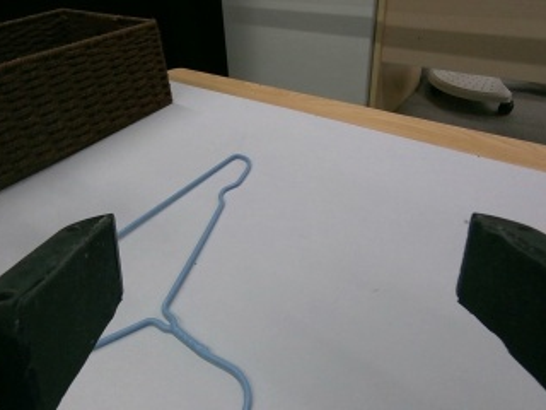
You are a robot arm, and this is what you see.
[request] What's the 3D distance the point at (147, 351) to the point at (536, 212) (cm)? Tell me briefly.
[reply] roughly 33.2 cm
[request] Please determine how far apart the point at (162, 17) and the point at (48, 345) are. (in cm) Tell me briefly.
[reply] roughly 149.2 cm
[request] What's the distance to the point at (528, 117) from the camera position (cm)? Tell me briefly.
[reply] Roughly 159.7 cm from the viewpoint.
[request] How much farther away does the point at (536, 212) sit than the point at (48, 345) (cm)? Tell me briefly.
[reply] Approximately 26.3 cm.
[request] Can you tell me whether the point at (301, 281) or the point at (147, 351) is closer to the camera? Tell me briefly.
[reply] The point at (147, 351), it seems.
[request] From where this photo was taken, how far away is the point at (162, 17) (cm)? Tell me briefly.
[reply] Its depth is about 132.6 cm.
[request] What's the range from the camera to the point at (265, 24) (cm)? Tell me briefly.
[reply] It's roughly 153.5 cm from the lens.
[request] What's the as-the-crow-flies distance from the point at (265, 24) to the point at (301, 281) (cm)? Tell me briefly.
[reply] Best guess: 148.8 cm.
